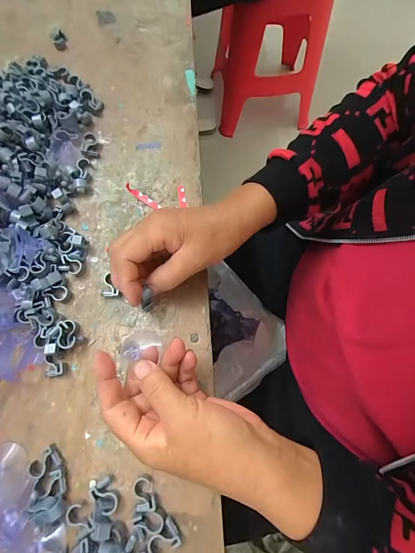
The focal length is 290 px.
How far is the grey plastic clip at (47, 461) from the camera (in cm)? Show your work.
Edge pixels: (29, 471), (62, 455)
Physical size ≈ 3.1 cm
Size in pixels = √((62 - 29)² + (471 - 455)²) = 37 px
Depth = focal length · physical size / size in pixels = 290 · 3.1 / 37 = 24.3 cm
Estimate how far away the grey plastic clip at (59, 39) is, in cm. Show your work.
Edge pixels: (54, 29), (64, 50)
Physical size ≈ 3.0 cm
Size in pixels = √((64 - 54)² + (50 - 29)²) = 23 px
Depth = focal length · physical size / size in pixels = 290 · 3.0 / 23 = 37.8 cm
